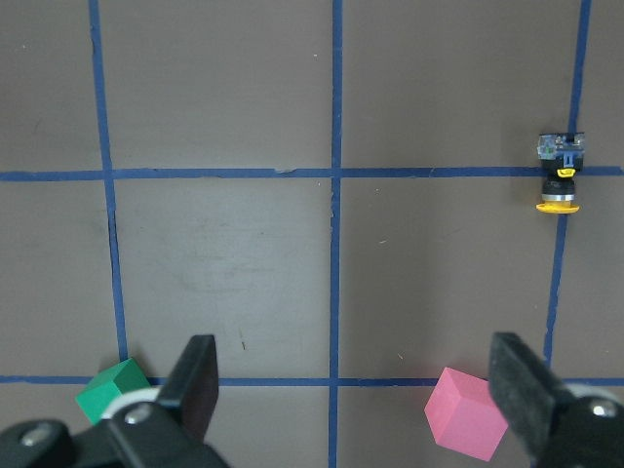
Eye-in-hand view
Q1. From the camera's view, does putting your hand on the left side of the green cube located at 124,377 and pushing move the green cube located at 124,377 toward the pink cube located at 466,421?
A1. yes

Q2. If a line-scan sensor read this frame column by column starting from the right edge, which would it capture first, the green cube located at 124,377 or the pink cube located at 466,421?
A2. the pink cube

